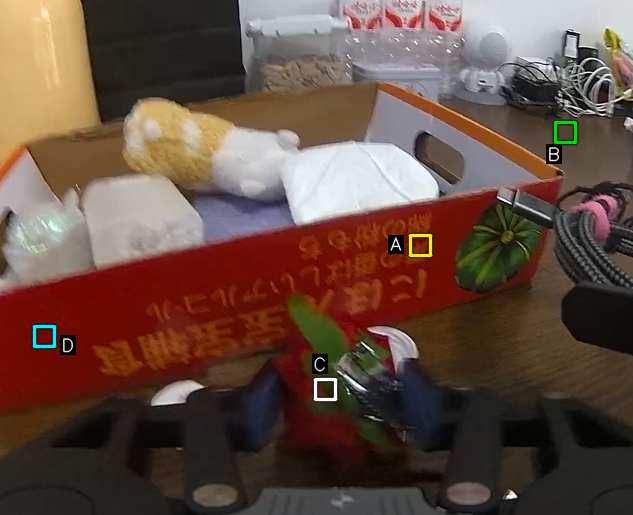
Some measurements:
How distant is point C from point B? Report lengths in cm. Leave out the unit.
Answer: 53
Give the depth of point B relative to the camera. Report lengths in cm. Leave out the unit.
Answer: 49
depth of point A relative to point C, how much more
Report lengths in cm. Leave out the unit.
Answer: 5
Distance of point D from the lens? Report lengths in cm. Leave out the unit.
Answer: 15
